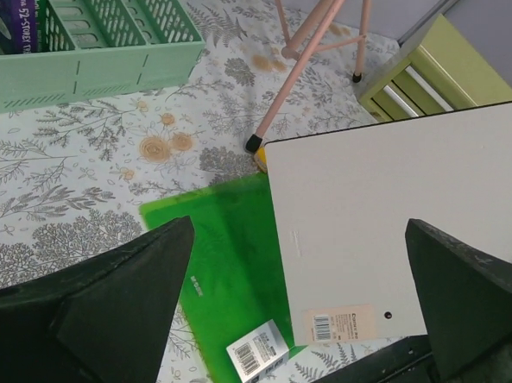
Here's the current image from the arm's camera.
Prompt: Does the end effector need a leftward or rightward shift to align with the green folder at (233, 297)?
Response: left

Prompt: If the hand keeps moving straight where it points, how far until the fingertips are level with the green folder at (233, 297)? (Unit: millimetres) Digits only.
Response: 102

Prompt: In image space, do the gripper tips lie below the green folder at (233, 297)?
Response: no

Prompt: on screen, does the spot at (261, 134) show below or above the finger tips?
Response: above

